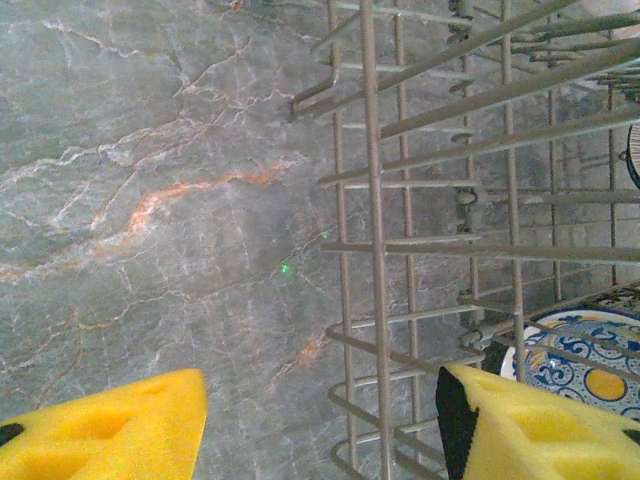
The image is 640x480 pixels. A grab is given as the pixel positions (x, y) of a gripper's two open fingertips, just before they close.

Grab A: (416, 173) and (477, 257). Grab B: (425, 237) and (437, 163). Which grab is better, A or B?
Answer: B

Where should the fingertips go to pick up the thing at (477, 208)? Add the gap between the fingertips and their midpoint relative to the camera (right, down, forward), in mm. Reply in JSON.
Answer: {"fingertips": [[427, 252], [468, 180]], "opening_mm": 67, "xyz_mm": [90, -17, 264]}

